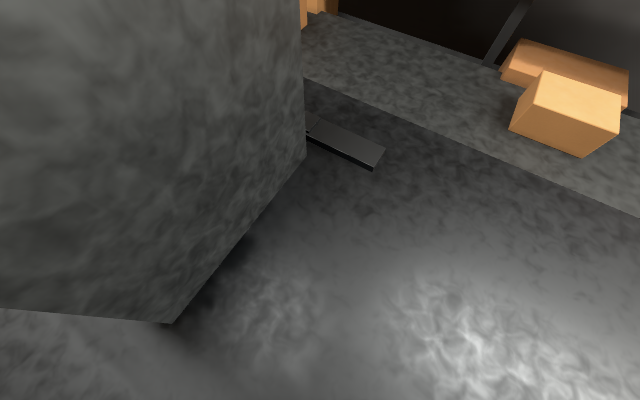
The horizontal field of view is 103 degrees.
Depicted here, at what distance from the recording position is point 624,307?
835 mm

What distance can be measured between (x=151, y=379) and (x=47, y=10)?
2.831ft

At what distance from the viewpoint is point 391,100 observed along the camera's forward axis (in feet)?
4.67

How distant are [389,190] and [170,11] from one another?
0.86 meters

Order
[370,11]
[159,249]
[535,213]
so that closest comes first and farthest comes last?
[159,249] → [535,213] → [370,11]

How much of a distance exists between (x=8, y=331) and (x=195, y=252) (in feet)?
2.13

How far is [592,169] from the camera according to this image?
4.006 feet

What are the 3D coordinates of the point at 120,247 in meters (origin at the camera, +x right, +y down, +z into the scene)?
(-0.381, 0.091, 0.488)

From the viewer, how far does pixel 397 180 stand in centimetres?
105.4

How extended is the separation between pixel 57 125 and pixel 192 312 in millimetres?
668

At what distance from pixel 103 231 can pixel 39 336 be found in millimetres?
676

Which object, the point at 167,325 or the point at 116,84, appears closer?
the point at 116,84

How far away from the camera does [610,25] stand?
1697mm

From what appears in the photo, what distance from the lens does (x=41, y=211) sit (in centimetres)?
34.7

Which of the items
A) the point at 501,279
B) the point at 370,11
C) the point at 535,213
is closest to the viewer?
the point at 501,279

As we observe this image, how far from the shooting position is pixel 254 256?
0.90m

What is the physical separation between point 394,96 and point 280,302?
1229 mm

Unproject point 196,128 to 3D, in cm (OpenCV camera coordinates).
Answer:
(-24.7, -14.3, 51.1)

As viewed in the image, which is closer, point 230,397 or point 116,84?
point 116,84

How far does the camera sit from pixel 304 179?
1049 millimetres

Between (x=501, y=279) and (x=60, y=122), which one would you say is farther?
(x=501, y=279)

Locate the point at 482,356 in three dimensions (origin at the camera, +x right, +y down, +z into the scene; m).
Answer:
(0.486, 0.468, 0.764)

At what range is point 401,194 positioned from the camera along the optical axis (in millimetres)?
1023
